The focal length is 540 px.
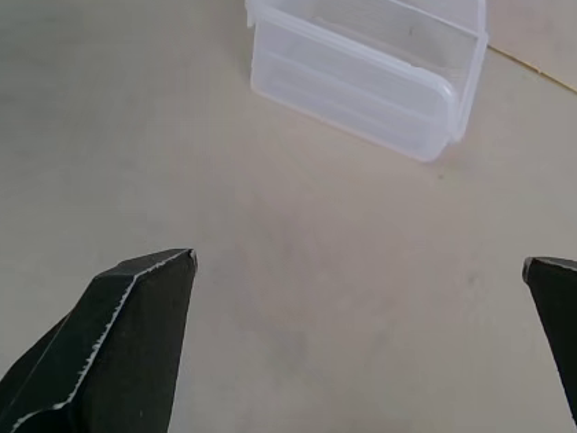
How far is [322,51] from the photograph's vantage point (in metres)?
0.222

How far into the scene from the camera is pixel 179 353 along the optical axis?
0.096 m

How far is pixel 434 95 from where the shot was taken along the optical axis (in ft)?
0.710

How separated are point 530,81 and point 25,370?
32.2cm

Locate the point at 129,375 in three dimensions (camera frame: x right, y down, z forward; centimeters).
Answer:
(-2.0, 2.1, 7.1)

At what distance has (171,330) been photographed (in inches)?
3.56

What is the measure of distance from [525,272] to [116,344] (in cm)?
7.6

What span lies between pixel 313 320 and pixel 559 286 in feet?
0.358

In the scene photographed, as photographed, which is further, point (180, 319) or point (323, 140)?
point (323, 140)

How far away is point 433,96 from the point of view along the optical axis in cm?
21.7

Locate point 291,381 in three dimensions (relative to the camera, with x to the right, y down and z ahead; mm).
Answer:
(1, 52, 173)

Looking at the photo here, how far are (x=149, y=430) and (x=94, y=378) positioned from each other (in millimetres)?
20

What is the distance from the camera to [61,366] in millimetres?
63

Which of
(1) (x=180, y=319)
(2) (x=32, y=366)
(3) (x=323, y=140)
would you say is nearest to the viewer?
(2) (x=32, y=366)

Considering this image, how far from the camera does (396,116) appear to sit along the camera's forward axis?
234 mm

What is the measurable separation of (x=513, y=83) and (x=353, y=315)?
19.7cm

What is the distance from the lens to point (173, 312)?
92 mm

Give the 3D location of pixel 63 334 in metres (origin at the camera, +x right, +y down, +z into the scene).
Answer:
(-0.027, 0.014, 0.067)

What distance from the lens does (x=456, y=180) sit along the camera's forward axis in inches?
9.92

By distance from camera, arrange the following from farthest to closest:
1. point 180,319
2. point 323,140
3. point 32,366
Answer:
point 323,140 → point 180,319 → point 32,366

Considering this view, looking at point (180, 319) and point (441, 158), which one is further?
point (441, 158)

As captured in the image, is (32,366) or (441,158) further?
(441,158)
